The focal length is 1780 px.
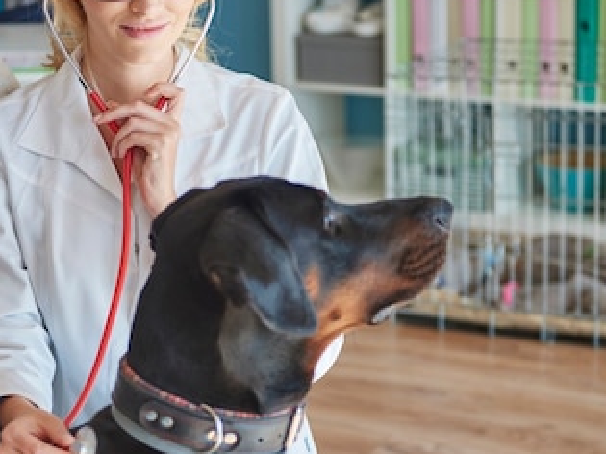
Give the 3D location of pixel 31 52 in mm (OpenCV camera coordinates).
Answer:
(-593, -381, 3872)

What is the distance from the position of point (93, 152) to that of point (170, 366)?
51cm

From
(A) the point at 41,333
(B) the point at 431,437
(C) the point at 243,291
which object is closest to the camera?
(C) the point at 243,291

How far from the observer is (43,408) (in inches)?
64.4

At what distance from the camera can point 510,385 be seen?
394 centimetres

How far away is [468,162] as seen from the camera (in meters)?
4.73

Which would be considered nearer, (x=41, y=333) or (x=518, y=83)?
(x=41, y=333)

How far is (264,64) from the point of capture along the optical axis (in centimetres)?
566

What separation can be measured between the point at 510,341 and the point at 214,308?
300cm

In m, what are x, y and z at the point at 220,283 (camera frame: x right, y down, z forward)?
(-0.06, 0.04, 1.25)

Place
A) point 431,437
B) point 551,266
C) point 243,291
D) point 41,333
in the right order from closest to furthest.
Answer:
point 243,291
point 41,333
point 431,437
point 551,266

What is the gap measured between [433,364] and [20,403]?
2.56 m

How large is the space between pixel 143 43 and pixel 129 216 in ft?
0.57

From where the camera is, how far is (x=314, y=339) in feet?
4.33

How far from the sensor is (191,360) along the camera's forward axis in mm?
1320

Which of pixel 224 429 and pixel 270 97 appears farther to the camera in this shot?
pixel 270 97

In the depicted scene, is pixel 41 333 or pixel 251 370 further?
pixel 41 333

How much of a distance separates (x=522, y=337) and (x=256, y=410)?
300 cm

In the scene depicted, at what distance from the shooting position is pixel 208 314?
1307 mm

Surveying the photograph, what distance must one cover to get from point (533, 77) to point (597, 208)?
15.0 inches

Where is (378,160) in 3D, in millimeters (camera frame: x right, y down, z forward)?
(218, -193, 5188)

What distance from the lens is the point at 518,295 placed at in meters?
4.40

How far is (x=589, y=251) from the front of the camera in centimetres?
460
